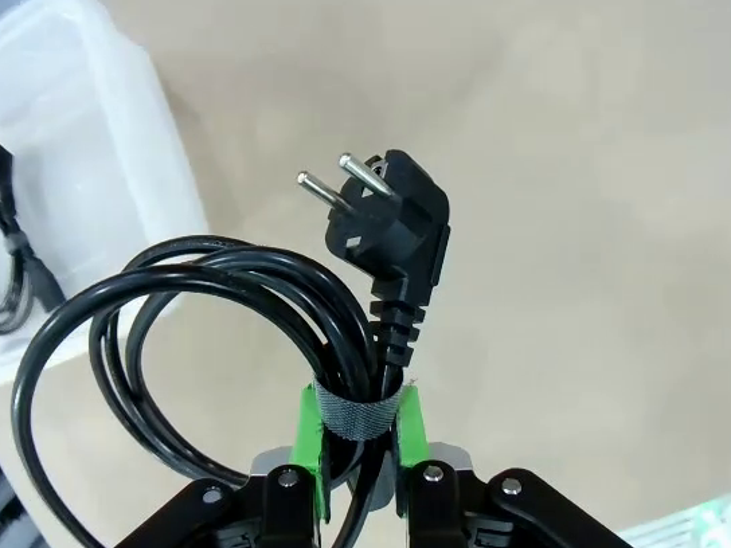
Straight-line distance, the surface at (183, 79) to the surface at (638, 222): 0.357 m.
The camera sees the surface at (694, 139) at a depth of 0.310 m.
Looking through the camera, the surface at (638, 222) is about 0.331 m away.
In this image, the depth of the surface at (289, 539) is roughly 0.084 m.
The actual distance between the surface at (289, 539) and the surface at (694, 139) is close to 0.387 m.
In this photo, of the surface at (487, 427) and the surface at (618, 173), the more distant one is the surface at (487, 427).
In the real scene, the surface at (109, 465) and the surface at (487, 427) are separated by 0.370 m, point to point.
